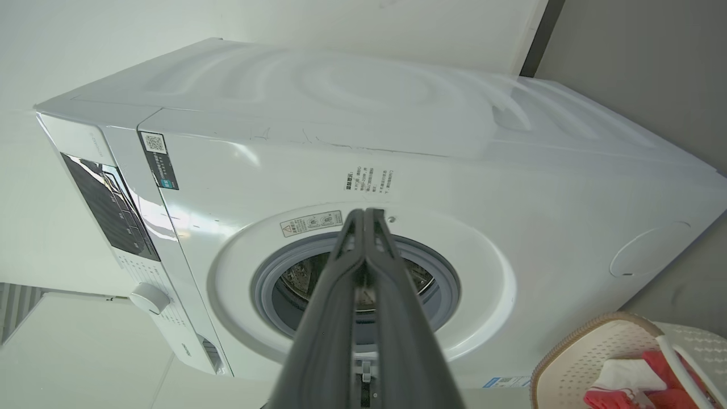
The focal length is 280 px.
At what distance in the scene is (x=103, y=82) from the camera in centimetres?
33.0

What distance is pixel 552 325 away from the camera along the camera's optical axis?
48.8 cm

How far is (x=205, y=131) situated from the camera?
27.0 cm

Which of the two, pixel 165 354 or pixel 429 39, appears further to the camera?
pixel 165 354

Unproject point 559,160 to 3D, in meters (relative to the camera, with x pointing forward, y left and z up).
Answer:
(0.315, -0.225, 0.047)

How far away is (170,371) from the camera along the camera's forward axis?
1076mm

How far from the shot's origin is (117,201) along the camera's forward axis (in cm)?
32.4

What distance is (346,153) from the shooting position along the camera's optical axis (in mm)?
280

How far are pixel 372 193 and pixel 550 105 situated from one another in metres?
0.439

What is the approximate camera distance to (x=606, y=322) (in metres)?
0.372

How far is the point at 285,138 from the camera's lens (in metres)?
0.277

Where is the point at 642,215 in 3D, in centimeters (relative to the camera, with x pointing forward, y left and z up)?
(33.6, -35.0, -1.7)

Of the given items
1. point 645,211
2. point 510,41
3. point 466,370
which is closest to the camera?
point 645,211

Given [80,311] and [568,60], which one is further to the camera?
[80,311]

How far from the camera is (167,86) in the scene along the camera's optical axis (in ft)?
1.132

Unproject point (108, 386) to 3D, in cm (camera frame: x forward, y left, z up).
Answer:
(102.0, 97.7, -71.4)

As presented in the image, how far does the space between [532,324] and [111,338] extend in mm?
1579

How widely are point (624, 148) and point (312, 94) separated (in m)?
0.445

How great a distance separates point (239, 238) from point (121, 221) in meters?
0.146

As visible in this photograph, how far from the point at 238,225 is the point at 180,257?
0.364 ft

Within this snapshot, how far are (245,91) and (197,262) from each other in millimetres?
240

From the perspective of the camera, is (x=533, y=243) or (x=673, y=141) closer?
(x=533, y=243)

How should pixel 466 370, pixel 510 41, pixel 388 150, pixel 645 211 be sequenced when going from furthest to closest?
pixel 510 41 > pixel 466 370 > pixel 645 211 > pixel 388 150
